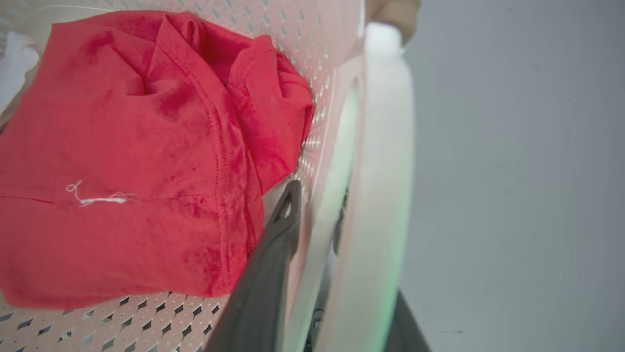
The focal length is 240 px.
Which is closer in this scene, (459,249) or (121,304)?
(121,304)

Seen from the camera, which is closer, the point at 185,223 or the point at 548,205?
the point at 185,223

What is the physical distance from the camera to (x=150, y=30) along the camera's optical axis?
170 millimetres

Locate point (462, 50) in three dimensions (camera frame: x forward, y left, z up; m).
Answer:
(0.378, -0.244, 0.199)

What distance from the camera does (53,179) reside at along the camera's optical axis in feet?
0.476

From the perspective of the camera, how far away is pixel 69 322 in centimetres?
14.2

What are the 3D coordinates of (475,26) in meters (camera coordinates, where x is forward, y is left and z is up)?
(0.374, -0.265, 0.238)

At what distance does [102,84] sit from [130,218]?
90 millimetres

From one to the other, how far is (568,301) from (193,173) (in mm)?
598

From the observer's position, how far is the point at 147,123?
0.463ft

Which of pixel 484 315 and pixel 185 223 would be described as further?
pixel 484 315

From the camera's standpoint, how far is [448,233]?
1.235 ft

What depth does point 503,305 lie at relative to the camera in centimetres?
37.7

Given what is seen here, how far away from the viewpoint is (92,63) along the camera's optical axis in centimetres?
15.6

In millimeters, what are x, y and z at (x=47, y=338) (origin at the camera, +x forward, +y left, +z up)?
(134, 159, -99)

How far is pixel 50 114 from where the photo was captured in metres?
0.143

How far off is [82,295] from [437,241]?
1.362ft

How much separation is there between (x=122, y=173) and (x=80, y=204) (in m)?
0.032

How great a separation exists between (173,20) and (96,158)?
10.8cm

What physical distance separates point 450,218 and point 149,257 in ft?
1.297

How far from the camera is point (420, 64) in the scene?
380mm
